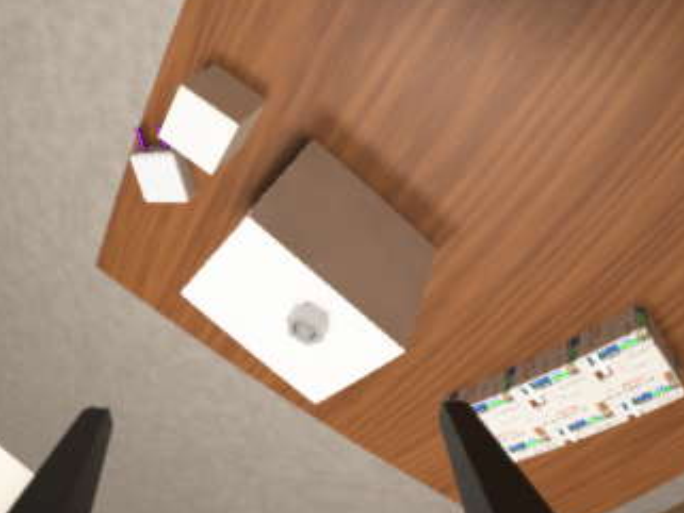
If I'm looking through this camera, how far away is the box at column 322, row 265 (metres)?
0.280 metres or so.

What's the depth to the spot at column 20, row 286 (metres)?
It's 2.255 metres away.

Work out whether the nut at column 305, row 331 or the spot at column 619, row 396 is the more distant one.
the spot at column 619, row 396

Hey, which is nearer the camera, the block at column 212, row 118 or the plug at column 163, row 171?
That would be the block.

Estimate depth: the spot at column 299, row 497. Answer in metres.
Approximately 2.468 metres.

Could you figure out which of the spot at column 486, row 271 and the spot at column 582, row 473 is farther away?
Farther: the spot at column 582, row 473

